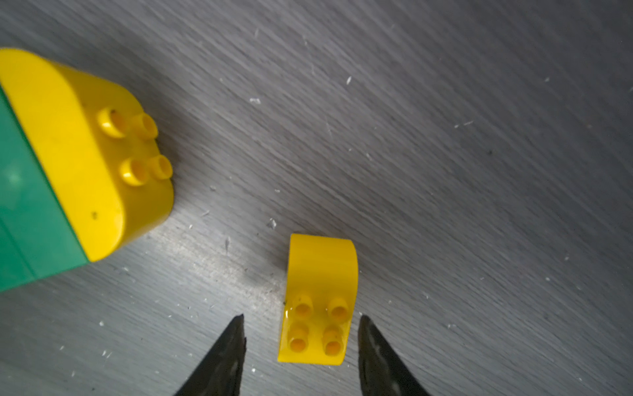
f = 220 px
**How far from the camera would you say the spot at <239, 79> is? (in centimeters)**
That's 9.5 centimeters.

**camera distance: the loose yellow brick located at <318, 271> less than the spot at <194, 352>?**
Yes.

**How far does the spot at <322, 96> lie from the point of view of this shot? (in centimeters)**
Estimated at 9.9 centimeters.

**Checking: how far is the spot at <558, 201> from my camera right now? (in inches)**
4.5 inches from the camera.

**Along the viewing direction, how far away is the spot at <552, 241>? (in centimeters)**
That's 11.9 centimeters.

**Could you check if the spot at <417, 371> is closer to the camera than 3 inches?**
No.

